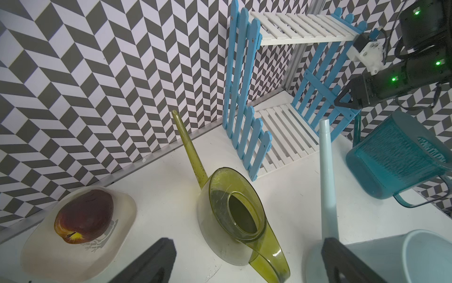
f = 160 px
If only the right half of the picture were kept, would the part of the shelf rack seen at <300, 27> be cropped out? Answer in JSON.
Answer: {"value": "no"}
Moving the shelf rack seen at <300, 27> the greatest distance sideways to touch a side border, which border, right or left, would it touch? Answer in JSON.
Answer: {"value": "left"}
